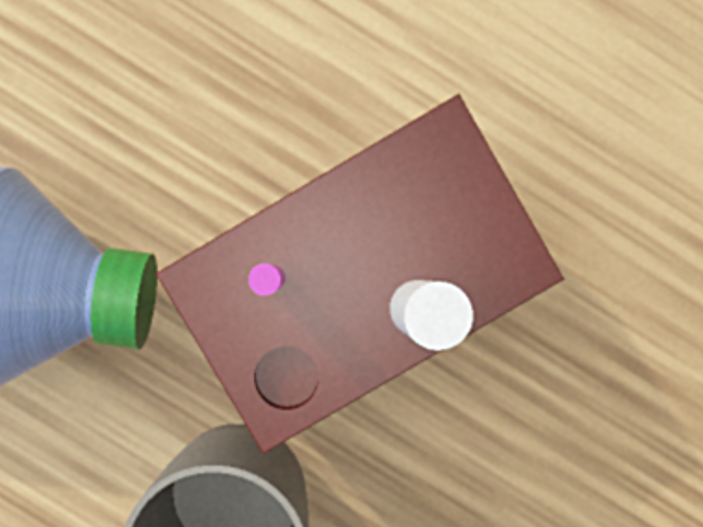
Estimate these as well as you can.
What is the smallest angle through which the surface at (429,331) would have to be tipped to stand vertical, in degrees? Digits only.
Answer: 90
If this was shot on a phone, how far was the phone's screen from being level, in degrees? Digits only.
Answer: 2
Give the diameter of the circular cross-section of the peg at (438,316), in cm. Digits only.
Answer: 1.5
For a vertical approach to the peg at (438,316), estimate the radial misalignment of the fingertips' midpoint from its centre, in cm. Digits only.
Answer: 6.3
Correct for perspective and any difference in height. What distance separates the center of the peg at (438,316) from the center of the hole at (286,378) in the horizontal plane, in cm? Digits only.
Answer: 3.9
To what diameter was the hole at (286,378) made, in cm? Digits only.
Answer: 1.7
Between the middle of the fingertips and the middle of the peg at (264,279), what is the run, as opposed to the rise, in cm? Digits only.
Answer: 6.0
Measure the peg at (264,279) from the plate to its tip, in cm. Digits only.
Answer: 3.5
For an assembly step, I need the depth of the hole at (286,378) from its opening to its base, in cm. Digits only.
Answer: 0.7
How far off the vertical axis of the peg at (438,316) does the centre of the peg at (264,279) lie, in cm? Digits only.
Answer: 3.9
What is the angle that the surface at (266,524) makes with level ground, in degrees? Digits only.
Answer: 0
